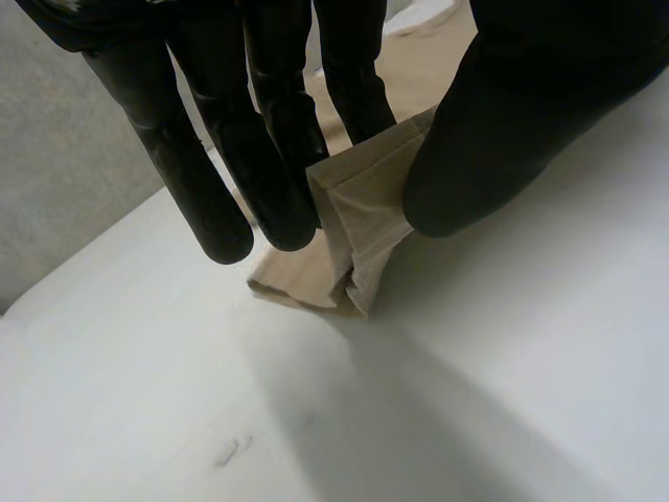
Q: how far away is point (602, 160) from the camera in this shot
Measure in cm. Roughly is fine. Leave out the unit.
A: 26
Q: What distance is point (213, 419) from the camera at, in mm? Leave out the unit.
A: 256
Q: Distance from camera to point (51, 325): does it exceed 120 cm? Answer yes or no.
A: No.
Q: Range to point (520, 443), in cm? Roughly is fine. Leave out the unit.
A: 17
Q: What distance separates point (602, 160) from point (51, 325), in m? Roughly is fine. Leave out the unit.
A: 0.58
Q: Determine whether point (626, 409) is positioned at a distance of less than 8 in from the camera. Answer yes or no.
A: Yes.
